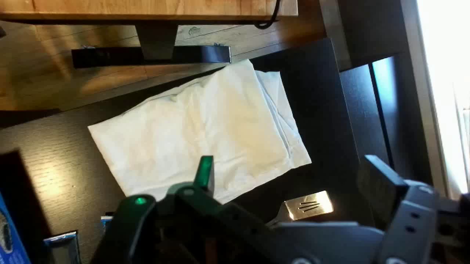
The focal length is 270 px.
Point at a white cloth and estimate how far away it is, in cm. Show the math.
Position in the image: (221, 116)
Opposite edges: (116, 179), (290, 108)
Span in the image = √((290 - 116)² + (179 - 108)²) = 188 px
Physical span ≈ 37.8 cm
Distance from the camera = focal length · physical span / span in the image = 270 · 37.8 / 188 = 54.3 cm
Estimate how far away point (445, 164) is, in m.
0.913
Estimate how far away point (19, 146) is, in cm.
46.7
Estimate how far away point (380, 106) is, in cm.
92.9
